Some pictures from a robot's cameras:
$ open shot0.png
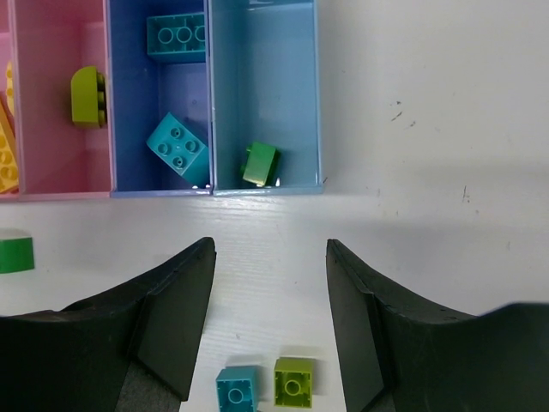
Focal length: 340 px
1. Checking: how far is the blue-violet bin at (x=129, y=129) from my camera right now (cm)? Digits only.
25.5
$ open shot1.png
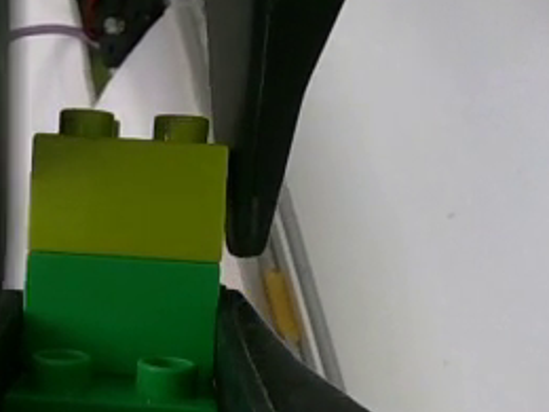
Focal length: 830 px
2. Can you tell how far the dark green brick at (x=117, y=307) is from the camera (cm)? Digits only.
12.9
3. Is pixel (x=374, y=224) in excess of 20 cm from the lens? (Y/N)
Y
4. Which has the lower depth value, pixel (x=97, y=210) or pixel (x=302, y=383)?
pixel (x=302, y=383)
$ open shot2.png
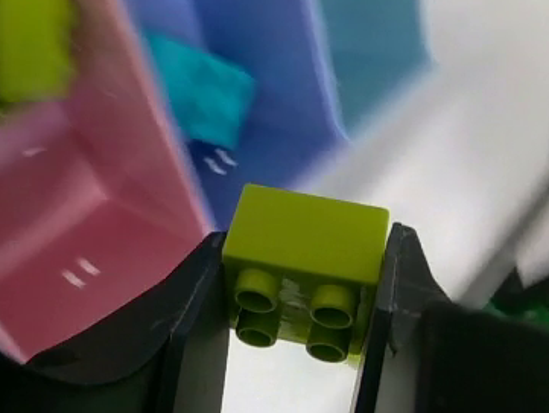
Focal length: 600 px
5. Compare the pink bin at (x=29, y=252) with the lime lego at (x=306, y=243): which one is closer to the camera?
lime lego
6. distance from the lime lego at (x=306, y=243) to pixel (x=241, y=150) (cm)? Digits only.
14.4
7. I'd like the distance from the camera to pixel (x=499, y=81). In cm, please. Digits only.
51.4
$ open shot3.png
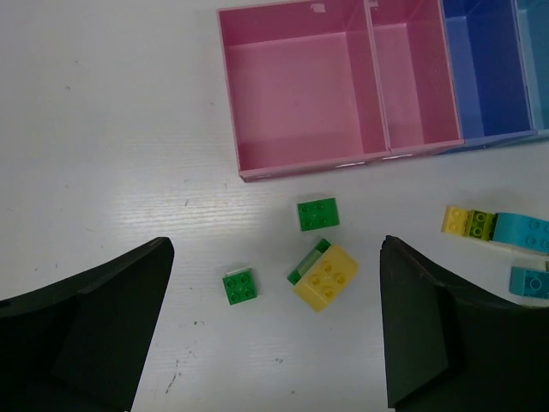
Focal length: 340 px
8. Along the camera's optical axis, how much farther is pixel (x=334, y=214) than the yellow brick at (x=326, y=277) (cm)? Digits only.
7.6
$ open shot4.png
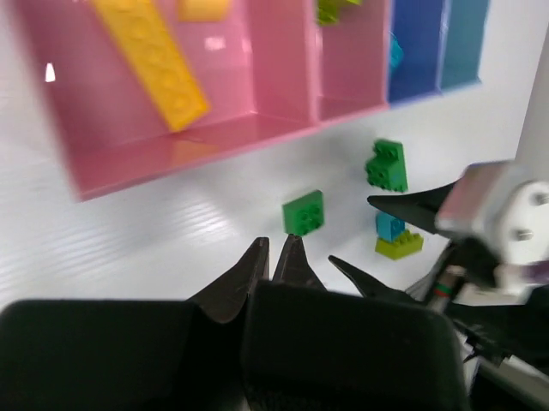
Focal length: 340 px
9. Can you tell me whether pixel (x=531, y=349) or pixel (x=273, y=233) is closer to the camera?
pixel (x=531, y=349)
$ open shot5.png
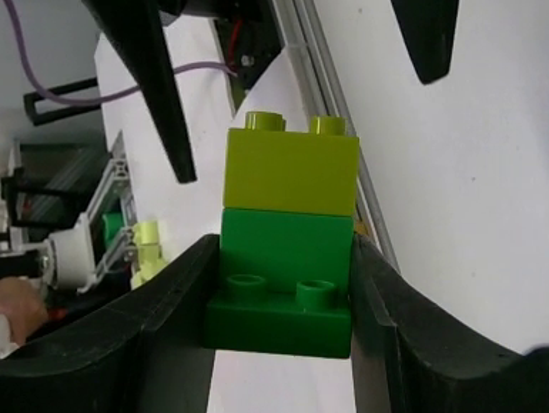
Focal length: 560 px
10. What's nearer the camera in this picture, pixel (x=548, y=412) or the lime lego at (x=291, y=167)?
pixel (x=548, y=412)
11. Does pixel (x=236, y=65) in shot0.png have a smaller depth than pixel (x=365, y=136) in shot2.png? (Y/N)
Y
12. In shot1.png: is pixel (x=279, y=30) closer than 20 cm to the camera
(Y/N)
Y
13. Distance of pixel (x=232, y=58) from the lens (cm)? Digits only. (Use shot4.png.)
25.1
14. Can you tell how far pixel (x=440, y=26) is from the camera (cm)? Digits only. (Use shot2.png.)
41.8
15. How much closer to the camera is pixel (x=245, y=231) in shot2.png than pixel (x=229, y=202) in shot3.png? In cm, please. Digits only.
26.7
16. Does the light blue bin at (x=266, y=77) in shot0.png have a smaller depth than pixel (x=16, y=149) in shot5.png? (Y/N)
Y
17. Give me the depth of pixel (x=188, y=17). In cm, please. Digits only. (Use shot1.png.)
46.7
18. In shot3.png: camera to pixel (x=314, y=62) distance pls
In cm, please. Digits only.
39.9
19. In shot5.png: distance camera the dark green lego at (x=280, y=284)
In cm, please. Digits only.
13.2
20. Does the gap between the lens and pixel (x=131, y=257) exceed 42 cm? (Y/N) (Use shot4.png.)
N
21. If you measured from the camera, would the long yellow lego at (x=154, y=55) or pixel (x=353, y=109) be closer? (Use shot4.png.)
long yellow lego at (x=154, y=55)
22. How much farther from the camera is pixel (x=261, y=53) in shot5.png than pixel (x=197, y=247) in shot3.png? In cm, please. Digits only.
11.8
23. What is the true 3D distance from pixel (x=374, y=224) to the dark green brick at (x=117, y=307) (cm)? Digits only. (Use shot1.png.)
24.4
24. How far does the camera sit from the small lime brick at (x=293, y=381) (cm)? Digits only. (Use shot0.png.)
28.1
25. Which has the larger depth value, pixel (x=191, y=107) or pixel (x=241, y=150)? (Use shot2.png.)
pixel (x=241, y=150)
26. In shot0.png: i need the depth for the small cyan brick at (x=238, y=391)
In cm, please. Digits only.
28.7
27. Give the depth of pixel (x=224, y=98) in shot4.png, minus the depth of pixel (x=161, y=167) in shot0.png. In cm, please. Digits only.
-4.3
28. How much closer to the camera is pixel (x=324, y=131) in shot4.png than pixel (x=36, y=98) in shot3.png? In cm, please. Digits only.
5.9
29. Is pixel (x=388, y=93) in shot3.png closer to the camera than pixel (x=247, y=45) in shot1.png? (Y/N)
N
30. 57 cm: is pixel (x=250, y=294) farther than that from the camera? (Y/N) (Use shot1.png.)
N
